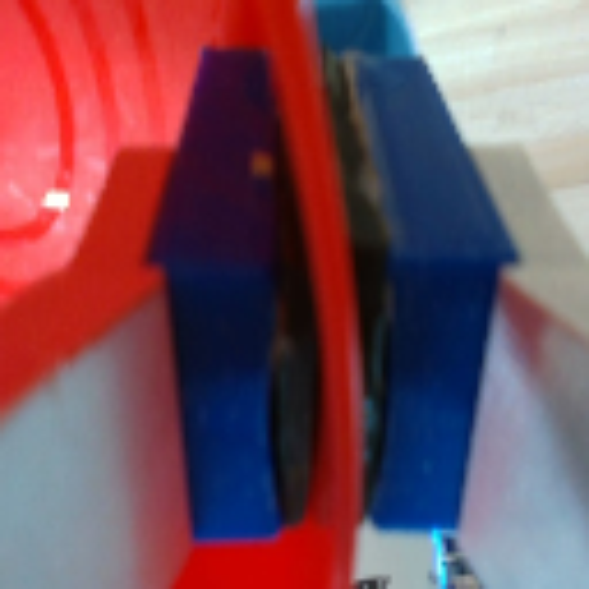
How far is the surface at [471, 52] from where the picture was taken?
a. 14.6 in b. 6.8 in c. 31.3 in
a
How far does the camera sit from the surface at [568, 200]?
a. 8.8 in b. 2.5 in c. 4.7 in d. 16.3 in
d
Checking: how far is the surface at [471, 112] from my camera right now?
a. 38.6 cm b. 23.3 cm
a
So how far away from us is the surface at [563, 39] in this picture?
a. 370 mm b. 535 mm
a
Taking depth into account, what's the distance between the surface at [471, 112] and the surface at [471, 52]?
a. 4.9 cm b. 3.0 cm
b
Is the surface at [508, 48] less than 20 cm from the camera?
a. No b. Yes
a
